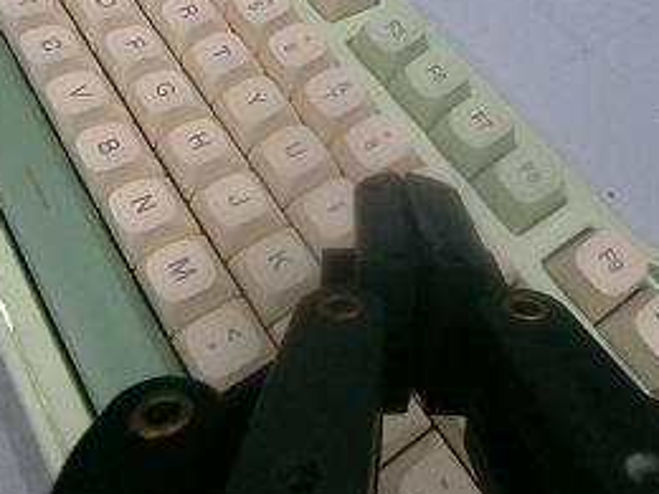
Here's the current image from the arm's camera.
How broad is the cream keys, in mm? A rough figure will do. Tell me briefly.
One of the cream keys is roughly 16 mm across.
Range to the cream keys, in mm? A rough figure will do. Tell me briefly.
The cream keys are at a depth of 135 mm.
